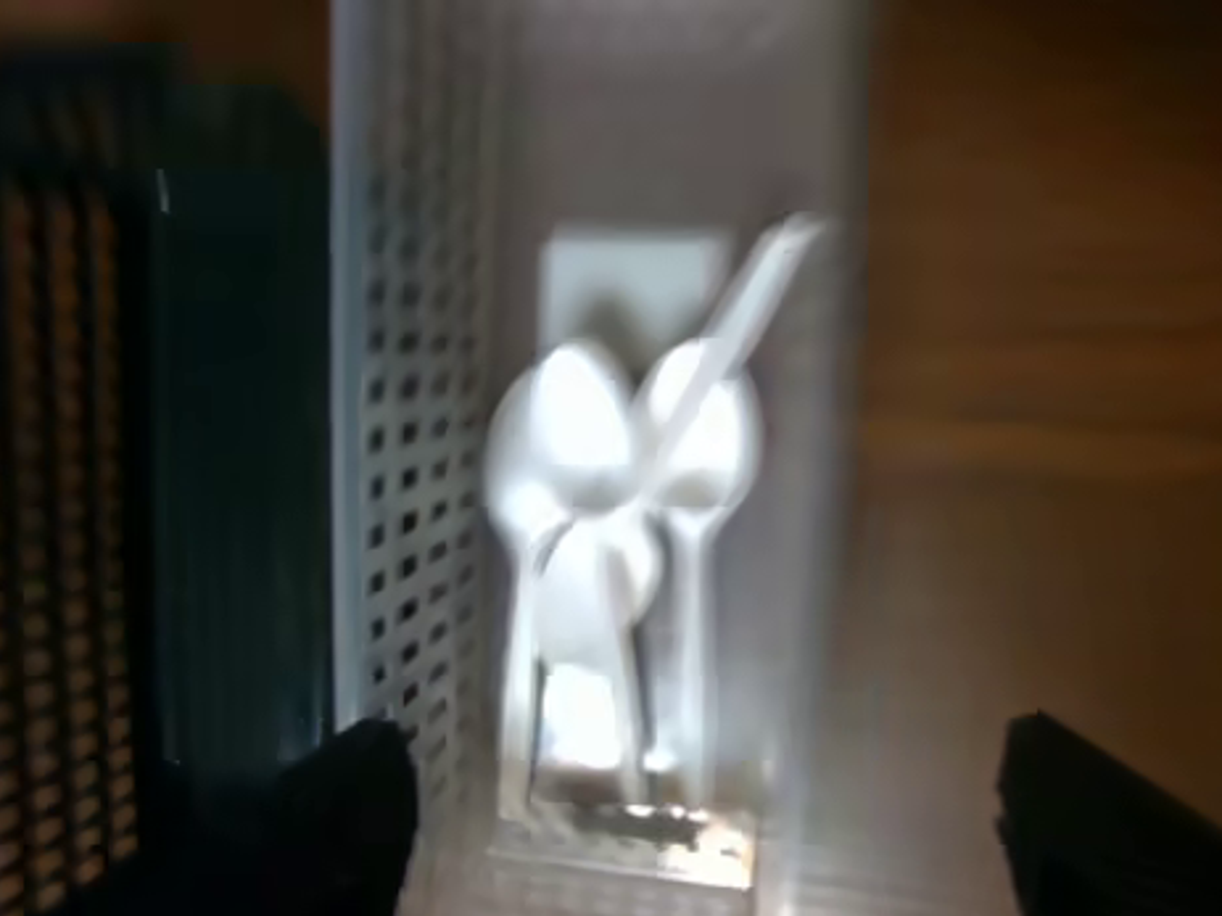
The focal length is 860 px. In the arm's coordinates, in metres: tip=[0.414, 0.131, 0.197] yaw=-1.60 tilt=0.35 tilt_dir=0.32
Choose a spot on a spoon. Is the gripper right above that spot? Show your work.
Spoon: at (703, 487)
Spot straight below the gripper: (767, 509)
Gap right in the picture ≈ -0.020 m
Gap up in the picture ≈ 0.009 m
Picture right, in the arm's axes = (cos(yaw), sin(yaw)) = (cos(-1.60), sin(-1.60)) = (-0.029, -1.000)
Picture up, in the arm's axes = (-sin(yaw), cos(yaw)) = (1.000, -0.029)
Move = gap right * picture right + gap up * picture up = -0.020 * (-0.029, -1.000) + 0.009 * (1.000, -0.029) = (0.010, 0.020) m
Target = tip + move = (0.414, 0.131) + (0.010, 0.020) = (0.424, 0.151) m
Distance to move = sqrt(0.010^2 + 0.020^2) = 0.022 m
Lined up (within 0.02 m)? 0.022 >= 0.02, so no
